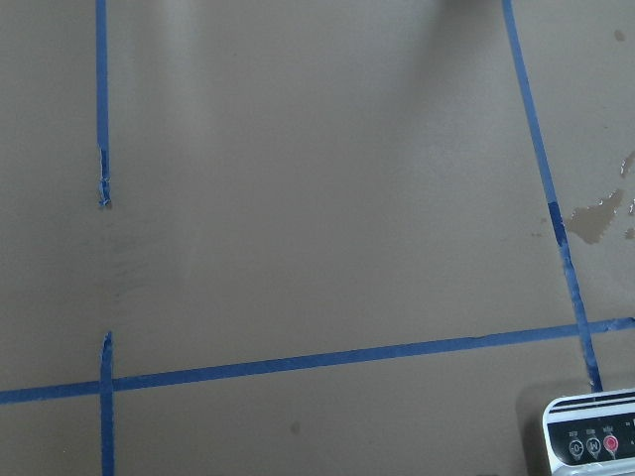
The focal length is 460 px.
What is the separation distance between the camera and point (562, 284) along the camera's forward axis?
0.409 meters

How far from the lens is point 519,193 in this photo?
0.425m

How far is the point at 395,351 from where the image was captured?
38.6cm

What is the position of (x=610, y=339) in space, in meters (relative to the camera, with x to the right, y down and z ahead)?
(0.255, 0.086, 0.400)

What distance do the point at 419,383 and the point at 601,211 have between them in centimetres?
23.5

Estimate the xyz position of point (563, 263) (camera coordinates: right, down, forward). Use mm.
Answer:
(219, 20, 413)

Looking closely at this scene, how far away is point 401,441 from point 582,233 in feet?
0.813

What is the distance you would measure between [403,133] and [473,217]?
10.1cm

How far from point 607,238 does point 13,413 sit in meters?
0.523

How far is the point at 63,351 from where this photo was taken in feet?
1.205

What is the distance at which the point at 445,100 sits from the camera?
0.440m

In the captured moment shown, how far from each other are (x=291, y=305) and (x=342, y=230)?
3.14 inches

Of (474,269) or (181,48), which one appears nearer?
(474,269)

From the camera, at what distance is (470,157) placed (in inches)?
16.91

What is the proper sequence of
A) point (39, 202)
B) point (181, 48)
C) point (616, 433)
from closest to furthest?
point (616, 433)
point (39, 202)
point (181, 48)

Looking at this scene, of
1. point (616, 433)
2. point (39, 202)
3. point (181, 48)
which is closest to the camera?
point (616, 433)

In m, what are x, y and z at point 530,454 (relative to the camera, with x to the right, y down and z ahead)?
(0.173, 0.175, 0.375)

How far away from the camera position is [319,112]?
0.429 m

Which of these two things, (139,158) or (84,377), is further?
(139,158)

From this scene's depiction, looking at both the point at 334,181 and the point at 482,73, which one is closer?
the point at 334,181

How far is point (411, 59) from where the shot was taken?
0.447 m

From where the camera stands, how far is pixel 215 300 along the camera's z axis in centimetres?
38.5

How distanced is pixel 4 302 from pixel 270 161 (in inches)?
9.74
